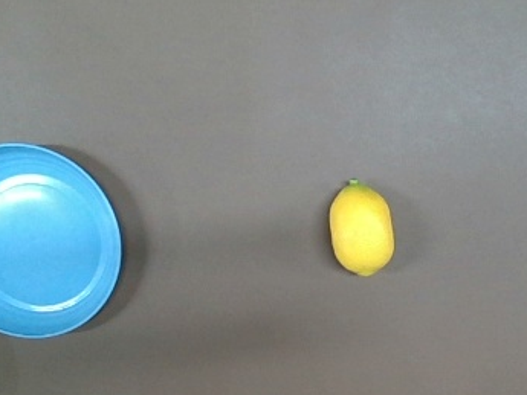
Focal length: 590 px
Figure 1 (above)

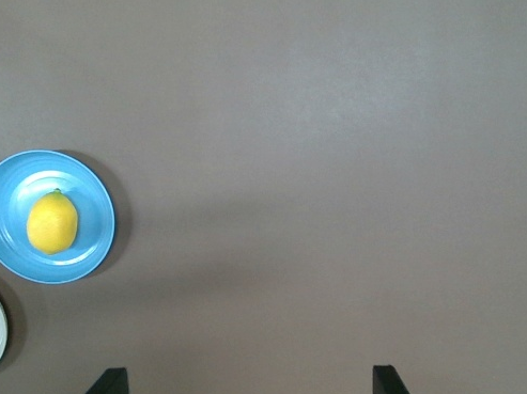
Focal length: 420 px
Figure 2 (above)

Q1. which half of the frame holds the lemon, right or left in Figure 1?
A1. Right

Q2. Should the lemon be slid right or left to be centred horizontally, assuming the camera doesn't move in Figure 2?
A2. Right

